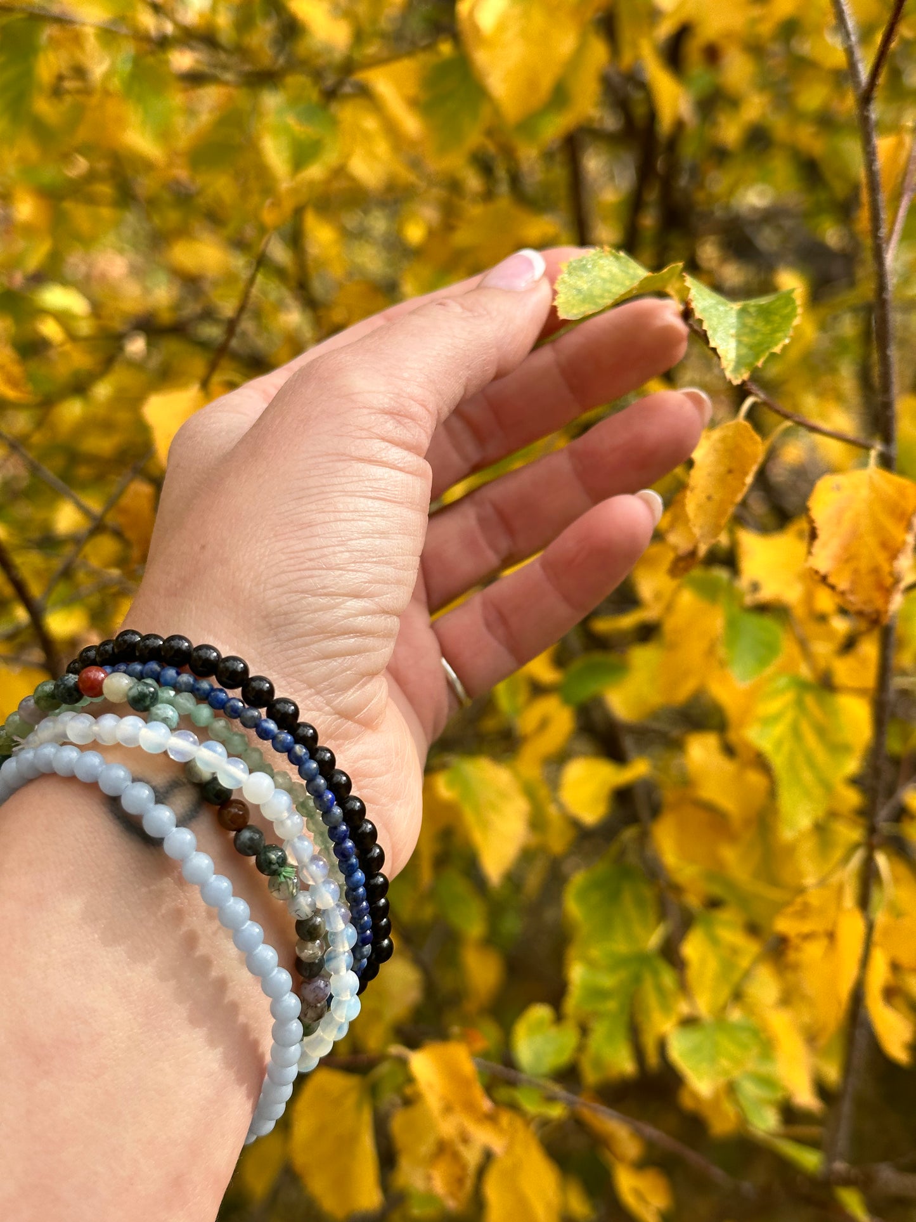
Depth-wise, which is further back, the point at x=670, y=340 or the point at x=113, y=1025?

The point at x=670, y=340

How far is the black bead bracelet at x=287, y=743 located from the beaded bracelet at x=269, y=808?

Approximately 1.0 cm

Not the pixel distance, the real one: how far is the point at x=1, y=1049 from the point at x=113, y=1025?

Approximately 1.4 cm

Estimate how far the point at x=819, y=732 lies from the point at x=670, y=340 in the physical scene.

Approximately 8.2 cm

